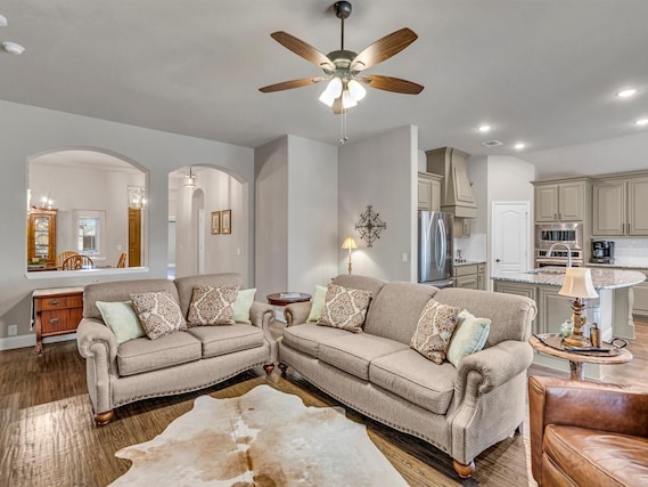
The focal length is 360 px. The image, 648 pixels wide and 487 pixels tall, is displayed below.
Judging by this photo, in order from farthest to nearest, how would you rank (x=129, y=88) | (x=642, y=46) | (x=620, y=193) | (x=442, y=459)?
(x=620, y=193) > (x=129, y=88) > (x=642, y=46) > (x=442, y=459)

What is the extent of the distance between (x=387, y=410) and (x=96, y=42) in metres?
3.64

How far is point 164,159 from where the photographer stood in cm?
550

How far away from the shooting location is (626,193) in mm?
5929

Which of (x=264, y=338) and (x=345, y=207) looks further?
(x=345, y=207)

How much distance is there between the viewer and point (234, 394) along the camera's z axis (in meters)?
3.18

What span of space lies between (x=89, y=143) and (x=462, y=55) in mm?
4718

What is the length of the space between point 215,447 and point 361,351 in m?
1.17

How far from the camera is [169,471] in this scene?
6.92 ft

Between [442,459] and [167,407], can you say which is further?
[167,407]

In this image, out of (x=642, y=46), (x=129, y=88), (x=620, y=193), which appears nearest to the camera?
(x=642, y=46)

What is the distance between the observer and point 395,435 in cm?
248

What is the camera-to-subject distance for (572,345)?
2.43 meters

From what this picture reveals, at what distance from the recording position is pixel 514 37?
2.76 m

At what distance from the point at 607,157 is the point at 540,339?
5.15m

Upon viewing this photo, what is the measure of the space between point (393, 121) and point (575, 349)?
349 cm

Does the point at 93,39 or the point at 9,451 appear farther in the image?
the point at 93,39

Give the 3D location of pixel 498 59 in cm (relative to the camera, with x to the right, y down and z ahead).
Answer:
(156, -163, 311)

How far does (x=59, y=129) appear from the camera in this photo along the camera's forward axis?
468 cm

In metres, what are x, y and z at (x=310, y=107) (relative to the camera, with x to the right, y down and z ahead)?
(-0.16, -1.65, 4.34)

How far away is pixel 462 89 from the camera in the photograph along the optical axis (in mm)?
3750

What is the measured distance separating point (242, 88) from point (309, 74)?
2.65 feet

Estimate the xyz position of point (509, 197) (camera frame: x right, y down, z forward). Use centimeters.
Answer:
(375, -92, 702)
